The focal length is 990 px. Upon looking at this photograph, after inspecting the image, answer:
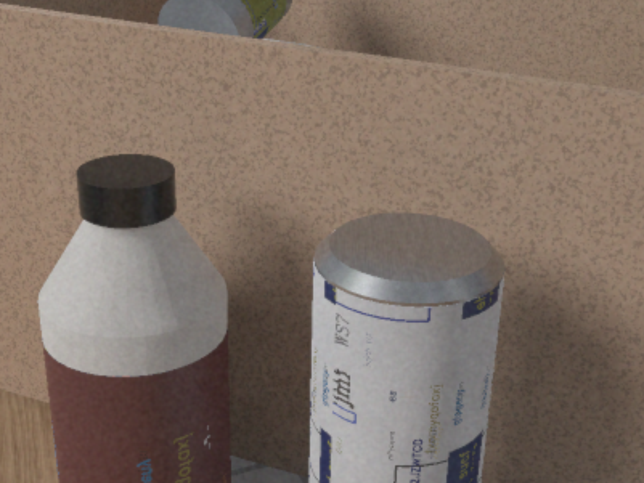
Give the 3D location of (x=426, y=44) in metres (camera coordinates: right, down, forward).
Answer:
(0.060, -0.113, 0.570)

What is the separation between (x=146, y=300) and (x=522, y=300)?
121 millimetres

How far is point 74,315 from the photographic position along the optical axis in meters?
0.306

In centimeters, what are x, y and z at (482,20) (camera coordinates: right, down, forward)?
(8.9, -12.3, 55.1)

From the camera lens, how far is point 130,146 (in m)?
0.364

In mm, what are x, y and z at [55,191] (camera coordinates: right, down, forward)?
(-102, -19, 386)

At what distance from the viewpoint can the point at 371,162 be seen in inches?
12.85

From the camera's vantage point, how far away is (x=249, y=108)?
1.106ft

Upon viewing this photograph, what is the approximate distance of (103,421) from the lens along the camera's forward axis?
1.036 ft

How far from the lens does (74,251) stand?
312 mm

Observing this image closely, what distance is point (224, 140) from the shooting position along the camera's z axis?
346 millimetres

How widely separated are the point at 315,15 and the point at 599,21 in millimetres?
166

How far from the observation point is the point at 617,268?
306 millimetres

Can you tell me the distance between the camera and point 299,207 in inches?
13.56
